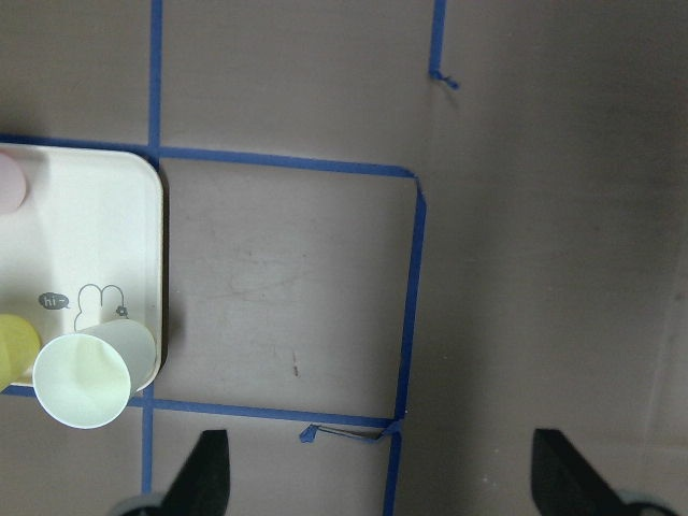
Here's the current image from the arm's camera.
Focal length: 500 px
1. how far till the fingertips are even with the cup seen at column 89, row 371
11.0 inches
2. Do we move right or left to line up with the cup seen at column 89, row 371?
left
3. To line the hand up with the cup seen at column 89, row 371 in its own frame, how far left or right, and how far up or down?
left 9.7 inches, down 3.0 inches
